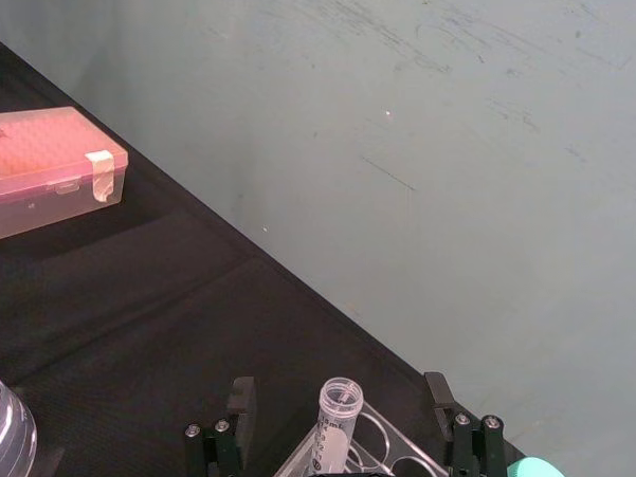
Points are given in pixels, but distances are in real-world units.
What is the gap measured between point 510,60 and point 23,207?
0.566 meters

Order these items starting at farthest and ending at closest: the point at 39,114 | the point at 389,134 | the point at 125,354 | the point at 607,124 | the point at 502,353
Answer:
the point at 502,353, the point at 389,134, the point at 607,124, the point at 39,114, the point at 125,354

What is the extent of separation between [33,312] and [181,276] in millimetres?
105

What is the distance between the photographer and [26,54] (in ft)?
3.762

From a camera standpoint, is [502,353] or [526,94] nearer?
[526,94]

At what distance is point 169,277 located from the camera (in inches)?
13.47

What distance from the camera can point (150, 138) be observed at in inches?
38.88

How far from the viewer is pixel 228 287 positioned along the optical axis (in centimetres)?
35.7

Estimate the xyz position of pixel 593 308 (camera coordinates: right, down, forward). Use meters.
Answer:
(0.401, 0.102, 0.600)

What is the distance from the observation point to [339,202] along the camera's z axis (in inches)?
30.43

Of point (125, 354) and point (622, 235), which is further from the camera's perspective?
point (622, 235)

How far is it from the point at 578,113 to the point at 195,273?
50.1 centimetres

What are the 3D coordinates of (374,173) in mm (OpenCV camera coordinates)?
(96, -110, 712)

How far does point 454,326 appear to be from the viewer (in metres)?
0.745

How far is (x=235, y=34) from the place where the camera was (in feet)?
2.442

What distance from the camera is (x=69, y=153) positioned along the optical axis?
0.326 m

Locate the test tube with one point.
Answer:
(339,421)

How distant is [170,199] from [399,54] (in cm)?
40.8
